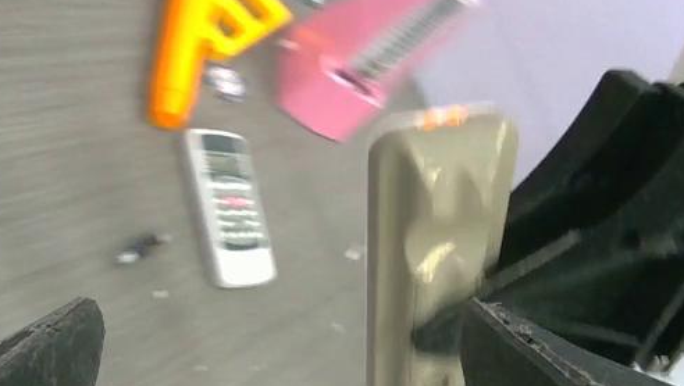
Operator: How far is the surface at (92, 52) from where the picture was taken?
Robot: The camera is 0.467 metres from the surface at (92, 52).
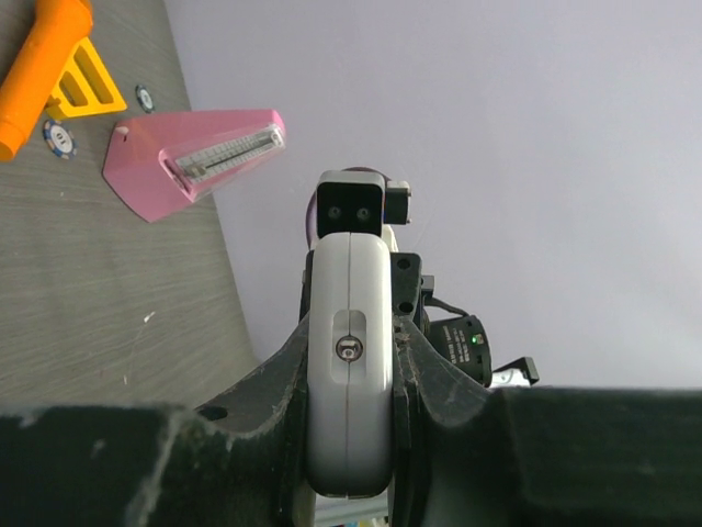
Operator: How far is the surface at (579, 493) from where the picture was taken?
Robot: The camera is 0.032 metres from the surface at (579, 493).
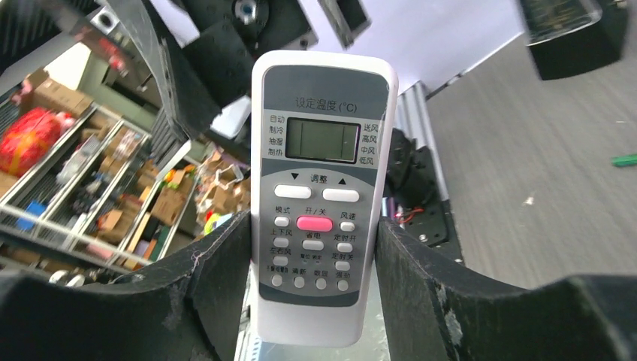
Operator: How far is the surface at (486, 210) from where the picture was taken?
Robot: The camera is 0.440 metres from the surface at (486, 210).
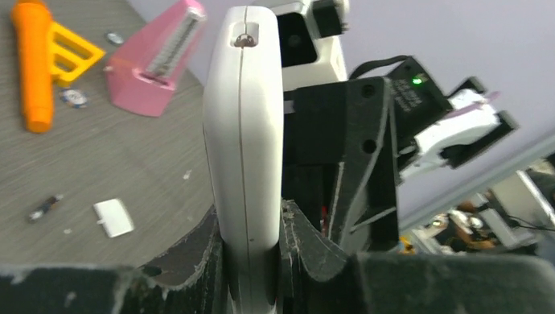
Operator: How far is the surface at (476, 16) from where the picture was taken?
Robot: The camera is 0.697 metres from the surface at (476, 16).
